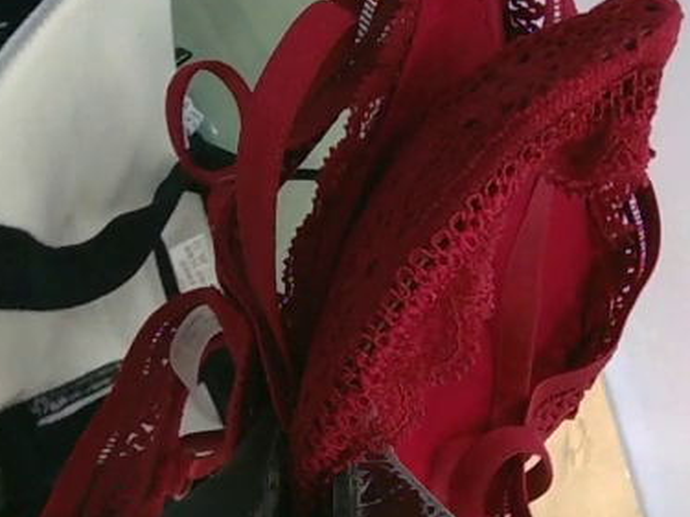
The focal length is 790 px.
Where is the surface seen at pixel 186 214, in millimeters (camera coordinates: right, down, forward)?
(-49, -14, 246)

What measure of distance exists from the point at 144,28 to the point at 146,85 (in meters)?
0.01

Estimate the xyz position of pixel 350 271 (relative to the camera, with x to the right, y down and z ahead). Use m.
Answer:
(0.001, 0.002, 0.107)

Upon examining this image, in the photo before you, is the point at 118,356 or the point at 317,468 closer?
the point at 317,468

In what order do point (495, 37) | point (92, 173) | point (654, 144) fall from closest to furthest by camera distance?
point (495, 37)
point (92, 173)
point (654, 144)

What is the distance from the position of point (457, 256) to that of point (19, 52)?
0.399 feet

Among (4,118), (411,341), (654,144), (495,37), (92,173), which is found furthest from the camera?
(654,144)

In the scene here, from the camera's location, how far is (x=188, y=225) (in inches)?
9.74

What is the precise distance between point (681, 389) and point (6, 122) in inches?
23.48

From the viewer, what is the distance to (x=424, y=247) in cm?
10.0

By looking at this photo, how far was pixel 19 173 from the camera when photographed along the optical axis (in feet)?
0.58

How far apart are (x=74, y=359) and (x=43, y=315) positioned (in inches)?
0.62

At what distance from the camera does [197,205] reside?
0.827 feet

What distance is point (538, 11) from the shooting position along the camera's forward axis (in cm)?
12.4

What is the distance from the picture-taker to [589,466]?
63.5cm

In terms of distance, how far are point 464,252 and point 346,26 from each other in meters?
0.04

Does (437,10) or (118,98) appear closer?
(437,10)

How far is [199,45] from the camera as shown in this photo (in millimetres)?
308

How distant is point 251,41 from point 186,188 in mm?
109

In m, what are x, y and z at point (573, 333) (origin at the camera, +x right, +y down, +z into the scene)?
(0.047, 0.016, 0.161)

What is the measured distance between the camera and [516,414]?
0.15 m

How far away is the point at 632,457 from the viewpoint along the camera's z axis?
74.3cm
